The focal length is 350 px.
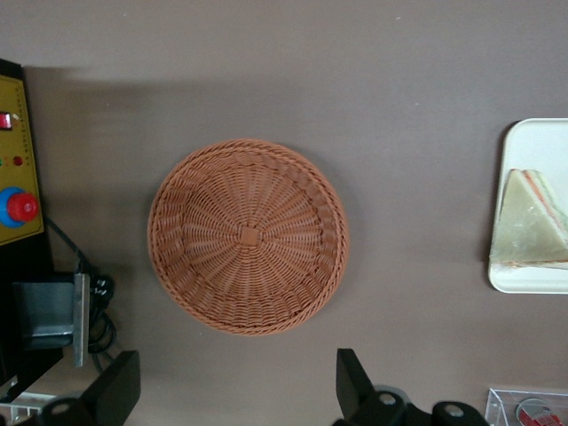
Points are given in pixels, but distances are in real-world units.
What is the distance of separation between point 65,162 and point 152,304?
0.883 ft

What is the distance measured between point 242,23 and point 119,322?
1.720 ft

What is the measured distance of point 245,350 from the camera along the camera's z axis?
59.2cm

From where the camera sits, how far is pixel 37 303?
51.5cm

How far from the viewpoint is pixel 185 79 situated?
508 mm

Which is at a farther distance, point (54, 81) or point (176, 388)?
point (176, 388)

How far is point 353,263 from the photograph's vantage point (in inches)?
21.63

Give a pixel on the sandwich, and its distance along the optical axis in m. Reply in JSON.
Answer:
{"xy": [532, 223], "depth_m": 0.470}

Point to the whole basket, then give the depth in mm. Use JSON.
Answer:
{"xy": [249, 234], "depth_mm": 533}

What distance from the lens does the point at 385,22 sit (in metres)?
0.48

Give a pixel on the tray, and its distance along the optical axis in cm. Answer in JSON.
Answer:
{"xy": [532, 278], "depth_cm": 53.7}

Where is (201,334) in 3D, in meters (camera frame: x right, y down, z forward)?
(-0.147, 0.201, 0.590)

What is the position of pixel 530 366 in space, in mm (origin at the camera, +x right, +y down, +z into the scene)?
(405, 247, 568)

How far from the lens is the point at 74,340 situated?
518 millimetres

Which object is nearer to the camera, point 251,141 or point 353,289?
point 251,141

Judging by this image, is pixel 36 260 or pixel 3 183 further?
pixel 36 260

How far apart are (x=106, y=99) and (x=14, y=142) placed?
0.14 m

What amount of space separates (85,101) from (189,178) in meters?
0.21

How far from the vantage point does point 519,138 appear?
49.8 cm

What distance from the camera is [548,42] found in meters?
0.47
